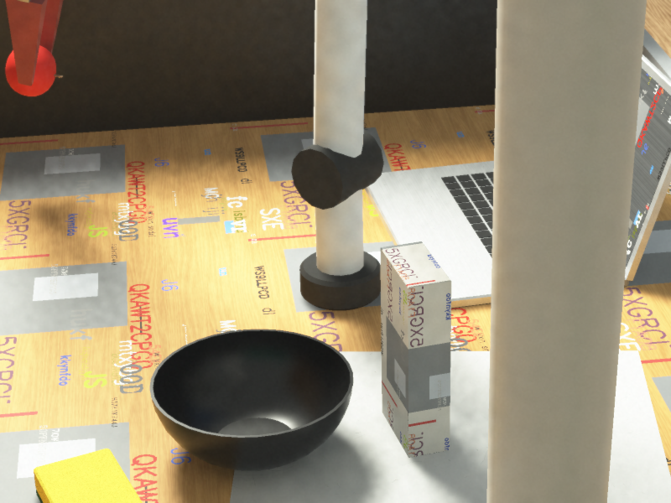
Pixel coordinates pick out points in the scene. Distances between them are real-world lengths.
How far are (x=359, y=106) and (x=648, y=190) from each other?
33.5 cm

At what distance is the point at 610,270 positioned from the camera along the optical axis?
3.118 feet

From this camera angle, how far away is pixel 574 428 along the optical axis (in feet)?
3.314

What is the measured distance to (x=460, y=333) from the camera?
1.694m

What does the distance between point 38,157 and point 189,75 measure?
0.228m

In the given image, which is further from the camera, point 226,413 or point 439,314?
point 226,413

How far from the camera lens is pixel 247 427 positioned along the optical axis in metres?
1.538

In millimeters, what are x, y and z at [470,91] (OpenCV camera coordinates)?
(185, -218, 2228)

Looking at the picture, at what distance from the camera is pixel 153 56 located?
2150mm

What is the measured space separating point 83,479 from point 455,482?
1.083ft

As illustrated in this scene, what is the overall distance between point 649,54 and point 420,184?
0.364 m

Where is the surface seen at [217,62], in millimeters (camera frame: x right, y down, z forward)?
(-156, -251, 2164)

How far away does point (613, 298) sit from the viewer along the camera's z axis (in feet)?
3.176

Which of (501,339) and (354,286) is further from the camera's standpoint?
(354,286)

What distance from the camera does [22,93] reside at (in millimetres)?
1939

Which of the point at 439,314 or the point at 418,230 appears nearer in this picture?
the point at 439,314

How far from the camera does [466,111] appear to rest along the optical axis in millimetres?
2221
